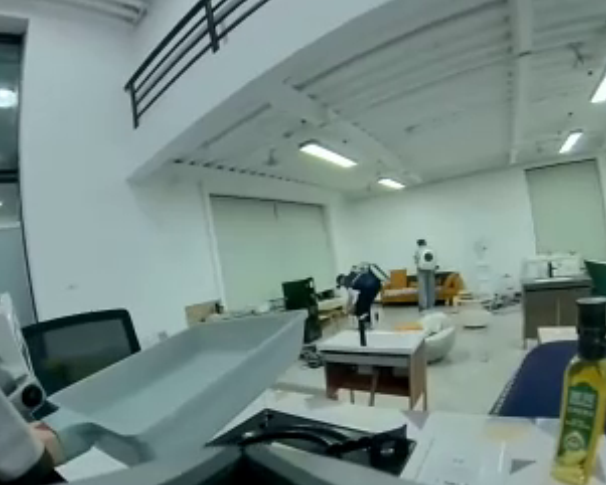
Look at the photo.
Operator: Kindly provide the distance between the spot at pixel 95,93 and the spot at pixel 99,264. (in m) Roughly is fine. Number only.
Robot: 2.0
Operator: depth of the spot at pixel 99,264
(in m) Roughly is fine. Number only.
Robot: 2.7
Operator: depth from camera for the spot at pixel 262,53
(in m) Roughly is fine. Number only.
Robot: 1.9
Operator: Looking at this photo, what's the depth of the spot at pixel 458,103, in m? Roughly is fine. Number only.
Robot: 3.2
